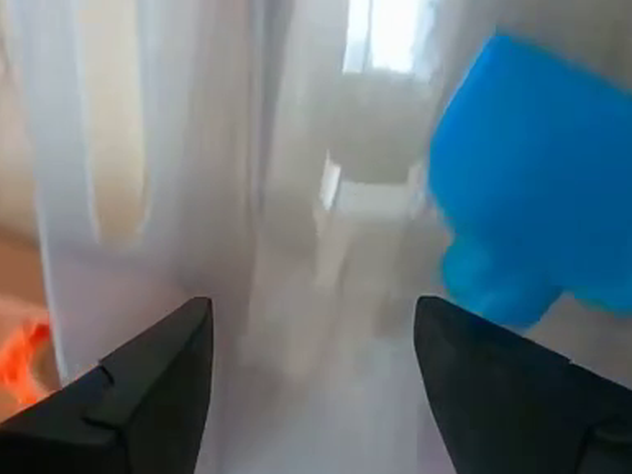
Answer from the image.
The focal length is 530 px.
the blue block at pixel (588, 212) horizontal side vs hand ... Right.
the blue block at pixel (588, 212) camera distance ... 10.7 centimetres.
Up/down (gripper camera) from the tool axis to the blue block at pixel (588, 212) ... Up.
